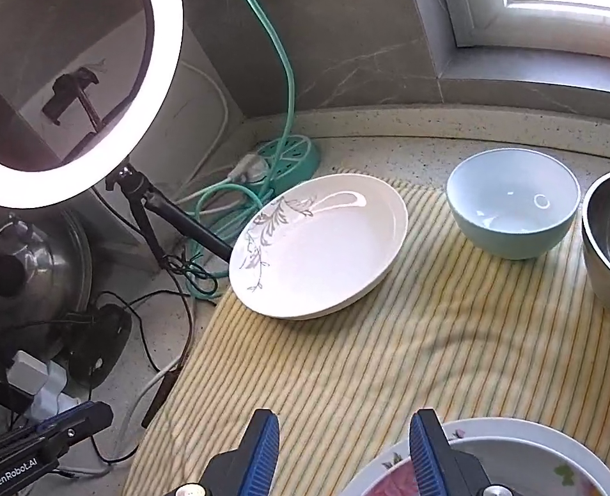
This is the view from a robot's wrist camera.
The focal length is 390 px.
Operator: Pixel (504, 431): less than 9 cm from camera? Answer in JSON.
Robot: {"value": false}
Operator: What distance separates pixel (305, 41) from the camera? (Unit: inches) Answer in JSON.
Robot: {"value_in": 19.7}
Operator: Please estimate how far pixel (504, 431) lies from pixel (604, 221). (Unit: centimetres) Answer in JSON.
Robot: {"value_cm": 17.1}
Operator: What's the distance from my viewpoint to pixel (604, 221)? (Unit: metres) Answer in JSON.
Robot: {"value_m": 0.229}
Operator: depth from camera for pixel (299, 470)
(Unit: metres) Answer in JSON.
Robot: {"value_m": 0.262}
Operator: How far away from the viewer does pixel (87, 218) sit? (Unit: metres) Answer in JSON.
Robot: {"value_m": 0.579}
